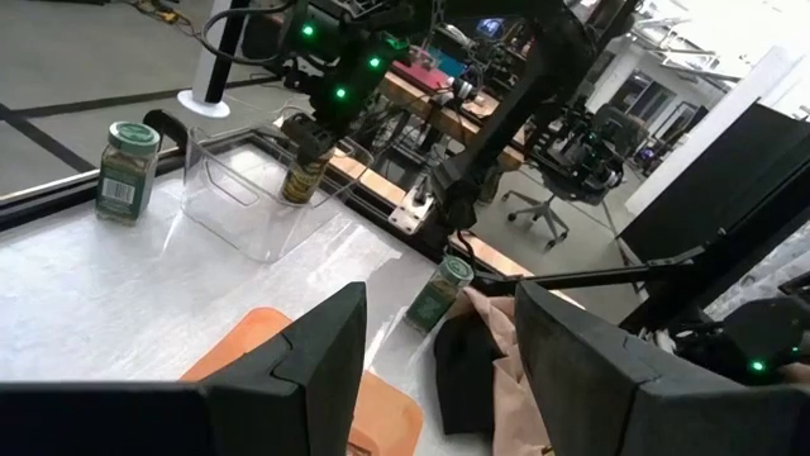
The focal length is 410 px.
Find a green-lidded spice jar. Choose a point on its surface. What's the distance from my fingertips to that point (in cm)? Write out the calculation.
Where the fingertips would meet: at (445, 303), depth ≈ 11.0 cm
Green-lidded spice jar: at (133, 138), depth ≈ 40.9 cm
Forward = object depth - fingertip depth = 40.9 - 11.0 = 29.9 cm
Right of the fingertips ≈ -28.6 cm
Down from the fingertips ≈ -11.3 cm
Straight-line distance = √(forward² + right² + down²) = √(29.9² + (-28.6)² + (-11.3)²) = 42.9 cm
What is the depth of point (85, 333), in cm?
35.2
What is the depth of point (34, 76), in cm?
195.5
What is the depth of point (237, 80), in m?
3.019
